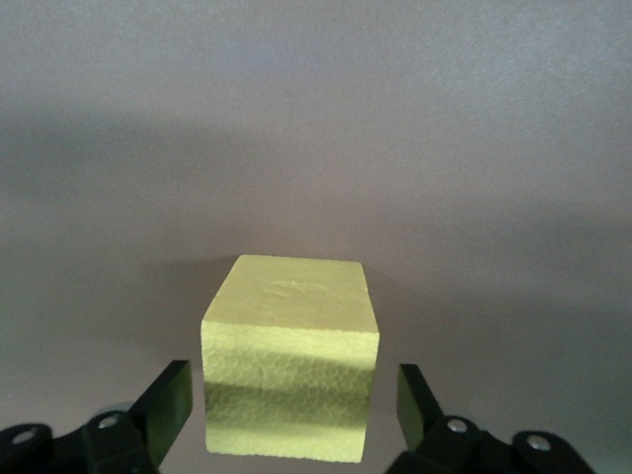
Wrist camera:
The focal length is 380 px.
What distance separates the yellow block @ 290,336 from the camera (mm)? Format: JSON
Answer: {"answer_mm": 120}
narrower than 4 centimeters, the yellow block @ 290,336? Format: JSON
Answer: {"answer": false}
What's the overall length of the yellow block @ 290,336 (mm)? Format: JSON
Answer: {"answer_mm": 79}
